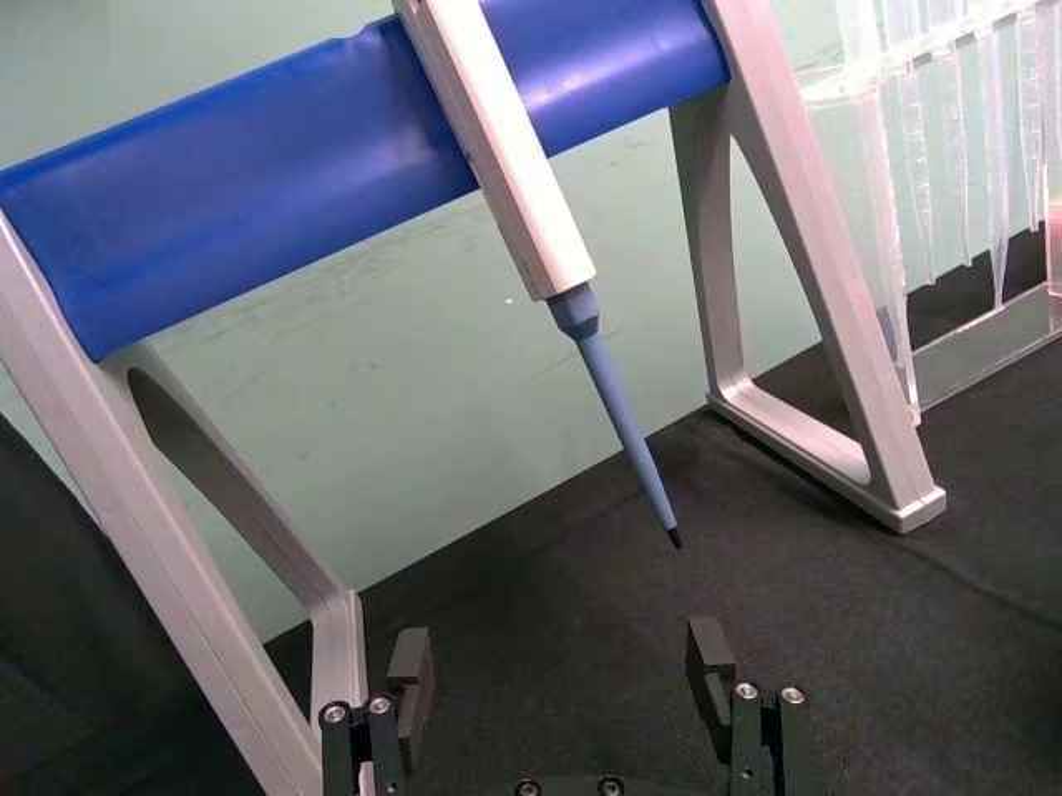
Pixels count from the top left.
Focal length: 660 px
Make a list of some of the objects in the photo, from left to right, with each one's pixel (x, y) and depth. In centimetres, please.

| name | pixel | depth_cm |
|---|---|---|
| white and blue pipette | [457, 48] | 20.5 |
| clear plastic pipette | [862, 47] | 29.4 |
| clear plastic pipette | [996, 221] | 41.1 |
| clear plastic pipette | [1031, 60] | 34.0 |

